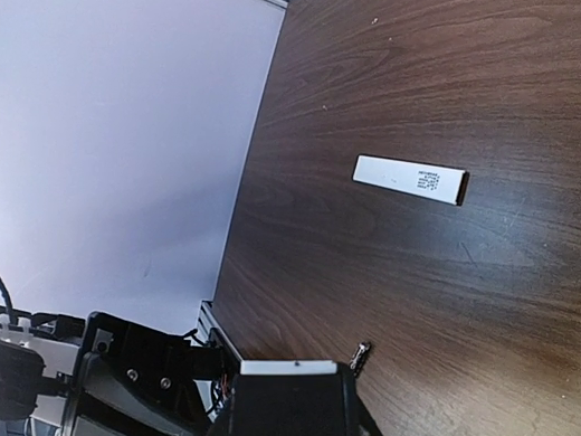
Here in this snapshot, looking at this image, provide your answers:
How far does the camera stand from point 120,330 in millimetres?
199

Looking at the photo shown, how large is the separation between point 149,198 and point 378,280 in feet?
1.821

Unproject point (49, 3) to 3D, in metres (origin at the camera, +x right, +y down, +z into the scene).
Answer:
(-0.499, -0.441, 0.587)

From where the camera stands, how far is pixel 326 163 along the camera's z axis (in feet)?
1.586

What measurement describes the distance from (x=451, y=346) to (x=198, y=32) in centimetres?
76.0

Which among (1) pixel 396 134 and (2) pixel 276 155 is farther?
(2) pixel 276 155

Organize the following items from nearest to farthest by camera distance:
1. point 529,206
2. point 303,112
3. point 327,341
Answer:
point 529,206 → point 327,341 → point 303,112

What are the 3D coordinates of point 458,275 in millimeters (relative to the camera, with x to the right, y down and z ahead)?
(131, 45, 275)

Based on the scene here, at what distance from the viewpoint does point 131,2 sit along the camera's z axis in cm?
66.4

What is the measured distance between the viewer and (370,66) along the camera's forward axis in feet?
1.427

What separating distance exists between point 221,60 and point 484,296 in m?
0.717

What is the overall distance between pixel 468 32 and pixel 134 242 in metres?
0.706

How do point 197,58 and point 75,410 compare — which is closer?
point 75,410

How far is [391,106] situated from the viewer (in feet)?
1.269

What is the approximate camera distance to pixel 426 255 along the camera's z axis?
12.18 inches

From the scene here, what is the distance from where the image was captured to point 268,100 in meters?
0.726

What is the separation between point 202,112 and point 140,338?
0.643m

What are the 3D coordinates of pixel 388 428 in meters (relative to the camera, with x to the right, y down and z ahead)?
(0.088, 0.189, 0.298)

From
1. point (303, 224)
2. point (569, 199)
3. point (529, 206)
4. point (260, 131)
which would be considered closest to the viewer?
point (569, 199)

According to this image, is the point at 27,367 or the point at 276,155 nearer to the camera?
the point at 27,367

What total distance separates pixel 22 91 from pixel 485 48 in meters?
0.785

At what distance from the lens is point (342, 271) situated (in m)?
0.411

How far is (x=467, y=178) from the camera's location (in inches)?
11.15
